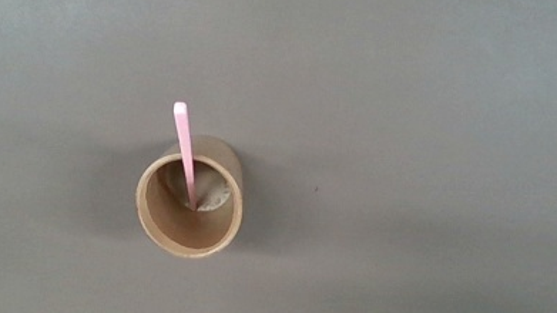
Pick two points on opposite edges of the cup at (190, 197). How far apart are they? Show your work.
Real size ≈ 8.1 cm
Endpoints: (137, 197), (242, 197)
Apparent size = 242 - 137 = 105 px
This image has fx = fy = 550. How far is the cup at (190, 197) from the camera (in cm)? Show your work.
Depth = focal length * real size / apparent size = 550 * 8.1 / 105 = 42.4 cm
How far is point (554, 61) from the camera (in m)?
0.508
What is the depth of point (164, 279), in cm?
56.4
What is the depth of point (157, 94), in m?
0.528
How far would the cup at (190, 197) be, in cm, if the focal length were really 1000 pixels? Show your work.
Depth = focal length * real size / apparent size = 1000 * 8.1 / 105 = 77.1 cm
